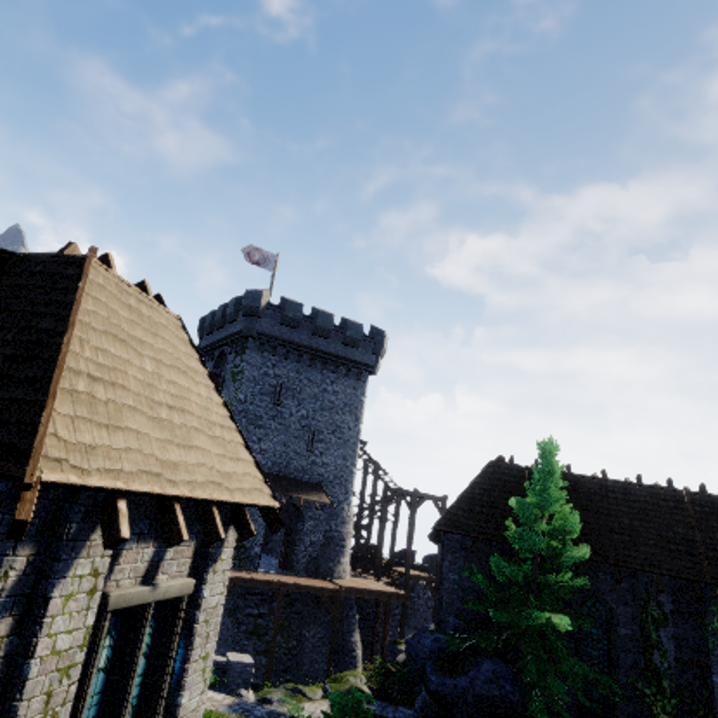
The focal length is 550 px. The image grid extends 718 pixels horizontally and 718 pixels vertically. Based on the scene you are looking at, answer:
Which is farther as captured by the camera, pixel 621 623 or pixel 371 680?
pixel 371 680

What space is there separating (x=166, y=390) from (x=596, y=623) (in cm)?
2089

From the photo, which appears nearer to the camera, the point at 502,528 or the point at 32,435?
the point at 32,435

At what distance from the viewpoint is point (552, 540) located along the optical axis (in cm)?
2173

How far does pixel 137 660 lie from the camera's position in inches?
311

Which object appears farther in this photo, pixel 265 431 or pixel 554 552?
pixel 265 431

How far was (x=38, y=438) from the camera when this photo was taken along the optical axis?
528 centimetres

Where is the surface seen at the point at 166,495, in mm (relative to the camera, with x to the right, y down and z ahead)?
(-2596, 1783, 7381)

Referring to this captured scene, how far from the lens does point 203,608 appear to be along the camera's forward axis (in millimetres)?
9483

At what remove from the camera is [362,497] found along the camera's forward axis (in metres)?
47.3

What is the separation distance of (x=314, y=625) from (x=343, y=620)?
6.52 ft

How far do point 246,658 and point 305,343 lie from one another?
20.3 metres

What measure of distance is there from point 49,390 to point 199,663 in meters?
6.00

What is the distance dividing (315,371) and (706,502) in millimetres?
22750

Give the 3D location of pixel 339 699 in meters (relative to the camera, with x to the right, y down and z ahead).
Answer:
(-0.91, 11.81, 21.36)

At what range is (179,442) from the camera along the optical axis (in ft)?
27.6

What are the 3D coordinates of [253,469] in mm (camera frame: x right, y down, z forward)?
(-2184, 2150, 11231)

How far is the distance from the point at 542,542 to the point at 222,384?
2437 centimetres

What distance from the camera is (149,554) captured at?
8.07 metres

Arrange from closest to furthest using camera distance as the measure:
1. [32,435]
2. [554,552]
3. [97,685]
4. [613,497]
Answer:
[32,435], [97,685], [554,552], [613,497]

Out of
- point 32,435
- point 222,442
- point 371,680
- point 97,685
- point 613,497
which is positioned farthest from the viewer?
point 371,680

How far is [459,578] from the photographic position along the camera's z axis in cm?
2434

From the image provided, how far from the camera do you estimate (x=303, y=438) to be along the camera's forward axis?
126ft
